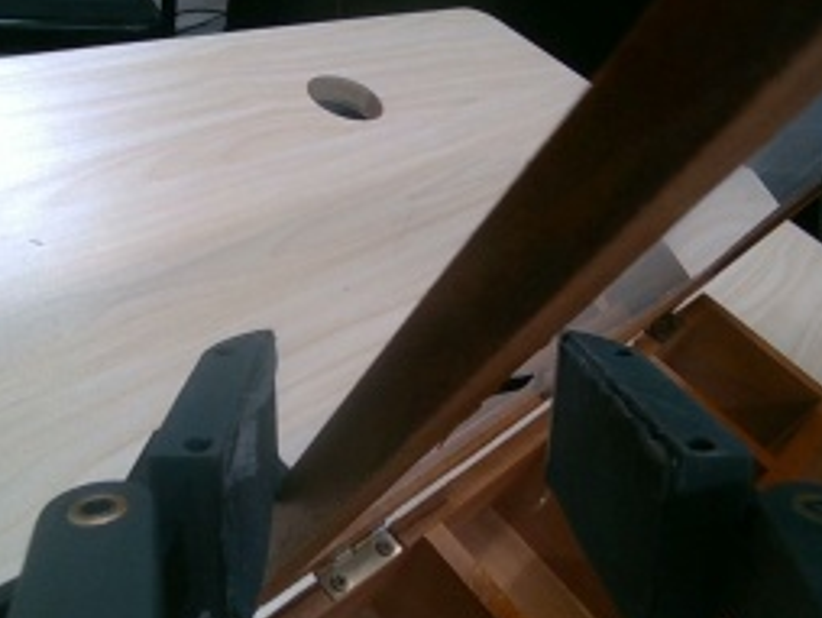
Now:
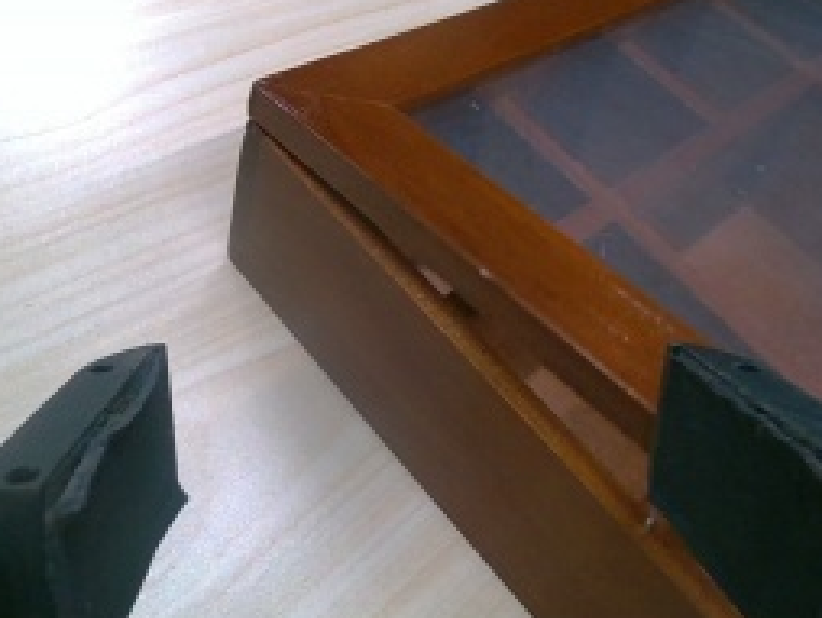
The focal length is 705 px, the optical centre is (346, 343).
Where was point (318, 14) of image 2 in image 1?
hidden
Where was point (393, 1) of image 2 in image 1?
[340, 324]
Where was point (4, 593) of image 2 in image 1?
on the gripper
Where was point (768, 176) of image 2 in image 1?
hidden
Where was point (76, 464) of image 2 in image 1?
on the gripper
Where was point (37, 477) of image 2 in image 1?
on the gripper
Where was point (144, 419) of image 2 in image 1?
on the gripper
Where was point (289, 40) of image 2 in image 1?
hidden
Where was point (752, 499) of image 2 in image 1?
on the gripper
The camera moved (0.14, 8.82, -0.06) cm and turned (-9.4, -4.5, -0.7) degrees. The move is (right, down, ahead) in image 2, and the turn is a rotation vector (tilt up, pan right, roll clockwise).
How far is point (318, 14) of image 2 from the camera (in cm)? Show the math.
Match in image 1: hidden, so can't triangulate
Depth by eye ≈ 28.1 cm
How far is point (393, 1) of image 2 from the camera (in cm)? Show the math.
Match in image 1: (340, 324)
Lens distortion: small
Corrected for the turn = (340, 324) rotated by (9.4, 4.5, 0.7) degrees = (397, 207)
Parallax in y = 207 − 1 = 206 px
Pixels from centre = 207 − 343 = -136 px
Depth = (focal length × move down − pixels from centre × move ahead) ÷ parallax = (705 × 8.82 − (-136) × (-0.06)) ÷ 206 = (6218.1 − 8.16) ÷ 206 = 6209.94 ÷ 206 = 30.1 cm
